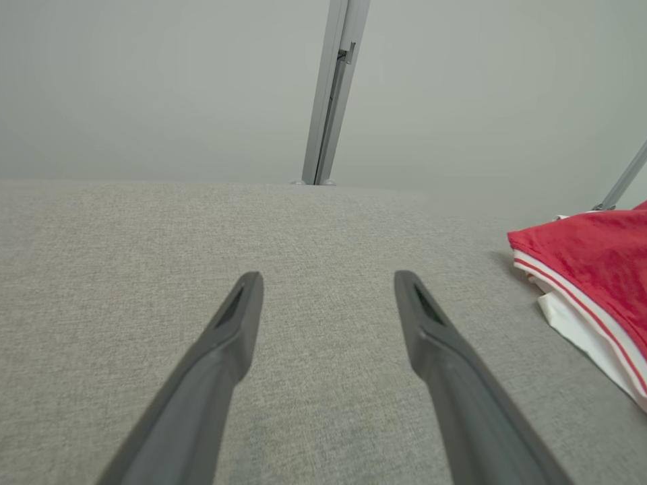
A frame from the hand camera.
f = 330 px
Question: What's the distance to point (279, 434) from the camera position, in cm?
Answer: I'd say 14.7 centimetres.

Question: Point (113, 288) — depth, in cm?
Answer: 19.8 centimetres from the camera.

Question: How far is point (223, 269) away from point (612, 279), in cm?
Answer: Close to 29.0 centimetres.

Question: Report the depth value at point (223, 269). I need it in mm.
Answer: About 226 millimetres.

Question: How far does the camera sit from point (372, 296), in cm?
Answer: 22.7 centimetres from the camera.

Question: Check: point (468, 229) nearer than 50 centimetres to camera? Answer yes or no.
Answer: Yes

